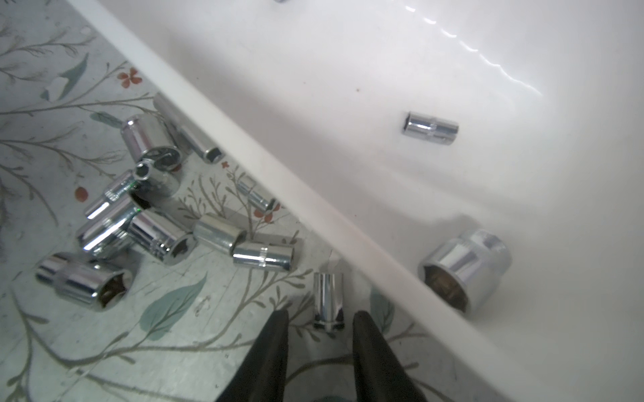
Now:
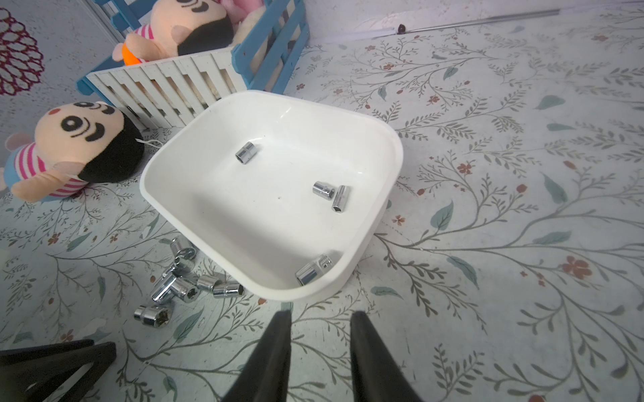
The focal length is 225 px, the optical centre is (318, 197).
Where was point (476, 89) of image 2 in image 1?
out of view
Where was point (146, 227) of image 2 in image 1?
[58, 78]
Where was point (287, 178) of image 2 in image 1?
[372, 56]
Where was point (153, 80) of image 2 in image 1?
out of view
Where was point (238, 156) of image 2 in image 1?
out of view
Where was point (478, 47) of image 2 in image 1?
out of view
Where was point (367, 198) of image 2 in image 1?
[527, 135]
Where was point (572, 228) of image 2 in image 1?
out of view
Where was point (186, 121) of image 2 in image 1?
out of view
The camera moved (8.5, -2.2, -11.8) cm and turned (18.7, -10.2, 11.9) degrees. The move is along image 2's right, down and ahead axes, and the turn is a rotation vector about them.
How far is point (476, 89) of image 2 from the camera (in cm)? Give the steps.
Same point in image 1: out of view, so can't triangulate
Estimated depth ~ 29.1 cm
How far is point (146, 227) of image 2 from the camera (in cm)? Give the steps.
Same point in image 1: (58, 78)
Lens distortion: small, but non-square pixels can throw off triangulation
Estimated depth ~ 28.9 cm
